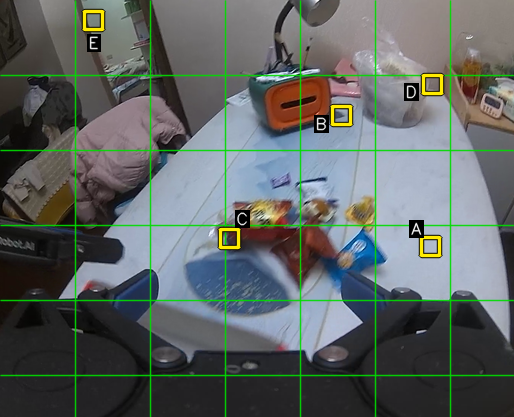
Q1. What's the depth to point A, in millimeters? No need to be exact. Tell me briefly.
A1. Depth: 415mm.

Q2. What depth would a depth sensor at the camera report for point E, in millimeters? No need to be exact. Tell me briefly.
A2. Somewhere near 2921mm.

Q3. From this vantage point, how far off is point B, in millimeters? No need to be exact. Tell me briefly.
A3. It's 777mm away.

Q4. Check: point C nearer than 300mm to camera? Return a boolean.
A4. false

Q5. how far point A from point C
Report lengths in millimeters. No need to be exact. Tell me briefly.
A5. approx 346mm

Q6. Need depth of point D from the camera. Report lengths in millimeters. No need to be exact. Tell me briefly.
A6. Looks like 869mm.

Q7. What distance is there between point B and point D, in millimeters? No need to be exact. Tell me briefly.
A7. Best guess: 488mm.

